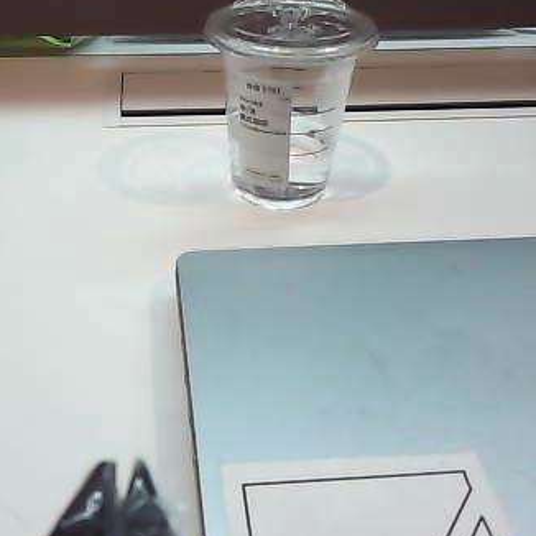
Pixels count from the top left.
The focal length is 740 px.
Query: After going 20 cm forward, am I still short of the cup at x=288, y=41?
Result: Yes.
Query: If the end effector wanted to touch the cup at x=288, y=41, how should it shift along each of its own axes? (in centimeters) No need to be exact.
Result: Using the gripper's own axes, the move from the fingertips to the cup at x=288, y=41 is 6 cm to the right, 4 cm down and 32 cm forward.
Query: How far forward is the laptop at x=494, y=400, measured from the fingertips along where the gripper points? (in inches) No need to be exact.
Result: 6 in.
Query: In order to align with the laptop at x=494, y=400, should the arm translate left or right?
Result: Right, I think.
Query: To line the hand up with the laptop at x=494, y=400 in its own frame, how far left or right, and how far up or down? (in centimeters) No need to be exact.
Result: Move 12 cm to the right and 13 cm down.
